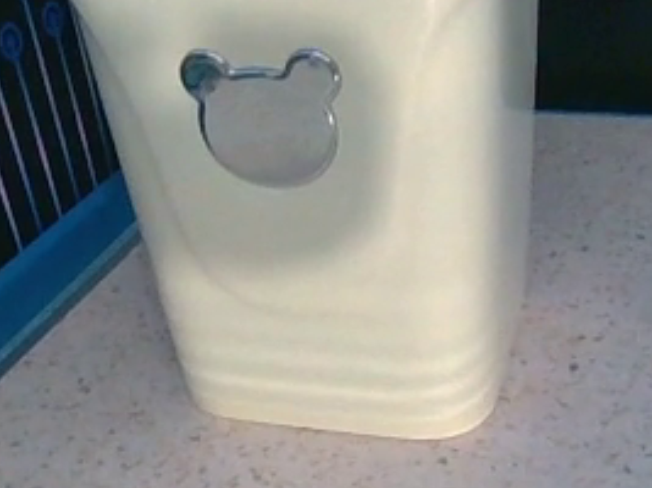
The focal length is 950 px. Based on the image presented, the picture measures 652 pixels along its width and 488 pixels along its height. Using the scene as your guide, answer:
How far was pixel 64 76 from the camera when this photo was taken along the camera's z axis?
0.530m

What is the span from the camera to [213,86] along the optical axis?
0.275 meters

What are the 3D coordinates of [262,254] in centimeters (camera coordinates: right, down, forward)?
(-2.0, 0.4, 30.0)

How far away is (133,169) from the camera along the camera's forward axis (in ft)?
0.997

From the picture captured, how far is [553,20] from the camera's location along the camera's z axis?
0.578m

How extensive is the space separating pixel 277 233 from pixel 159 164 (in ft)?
0.134

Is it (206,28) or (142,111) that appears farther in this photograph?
(142,111)

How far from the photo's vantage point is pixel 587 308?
0.382 m

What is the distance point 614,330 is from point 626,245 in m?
0.069

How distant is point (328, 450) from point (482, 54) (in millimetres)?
143

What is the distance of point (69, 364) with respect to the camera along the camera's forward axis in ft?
1.278

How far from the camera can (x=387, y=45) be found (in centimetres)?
25.4

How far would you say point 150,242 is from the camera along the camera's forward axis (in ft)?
1.048

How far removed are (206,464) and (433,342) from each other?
90mm

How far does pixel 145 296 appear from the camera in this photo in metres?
0.431

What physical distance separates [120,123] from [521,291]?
0.170 m

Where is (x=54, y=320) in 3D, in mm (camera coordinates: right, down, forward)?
(-119, 35, 424)

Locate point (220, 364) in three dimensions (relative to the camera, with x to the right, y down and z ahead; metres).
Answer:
(-0.036, 0.043, 0.332)

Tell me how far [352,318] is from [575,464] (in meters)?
0.087
